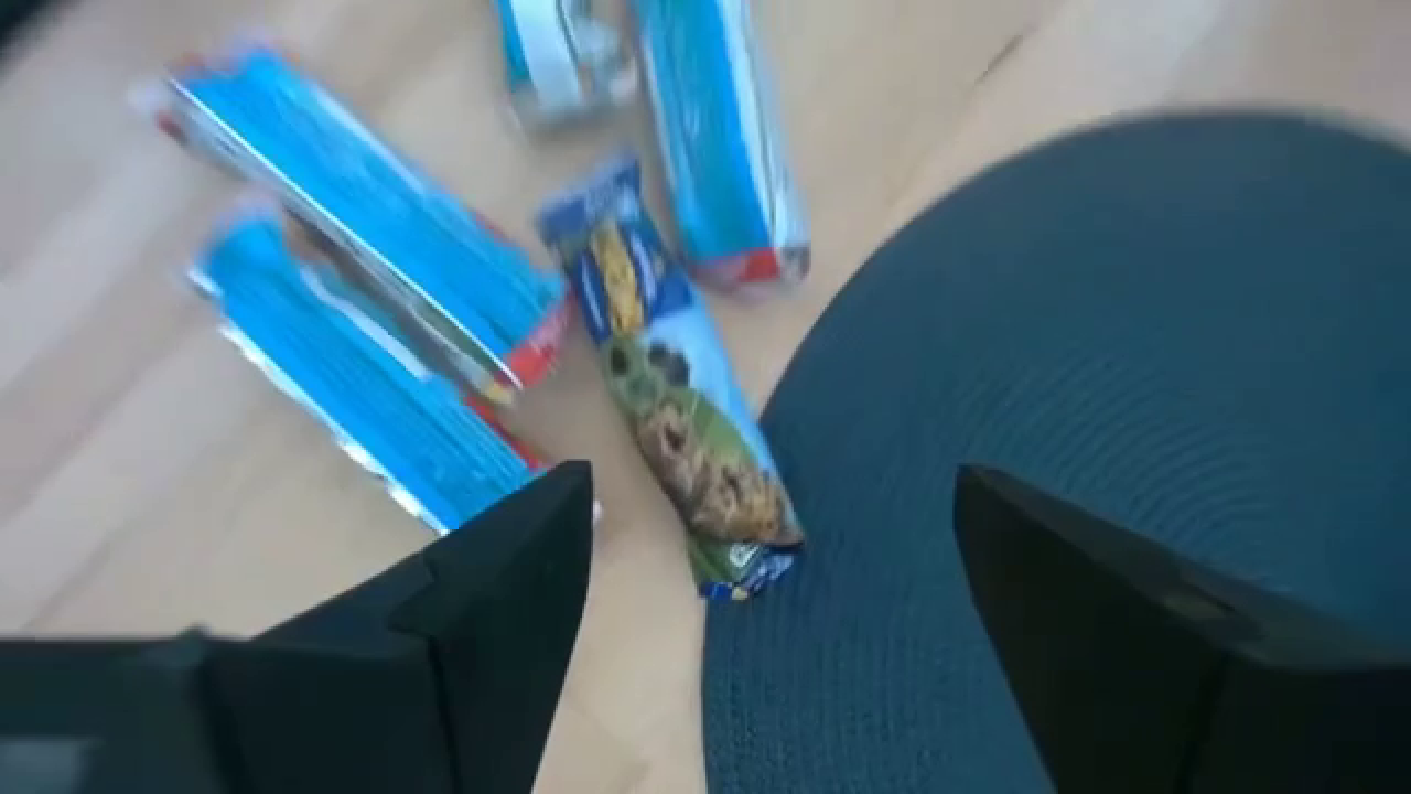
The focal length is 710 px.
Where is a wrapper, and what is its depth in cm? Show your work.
Position in the image: (669, 373)
Endpoints: (584, 184), (764, 585)
Span in the image = sqrt((764 - 584)^2 + (585 - 184)^2) = 440 px
Real span: about 12.8 cm
Distance = focal length * real span / span in the image = 710 * 12.8 / 440 = 20.7 cm
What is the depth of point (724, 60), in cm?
20.4
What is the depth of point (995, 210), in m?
0.236
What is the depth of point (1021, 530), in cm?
8.6
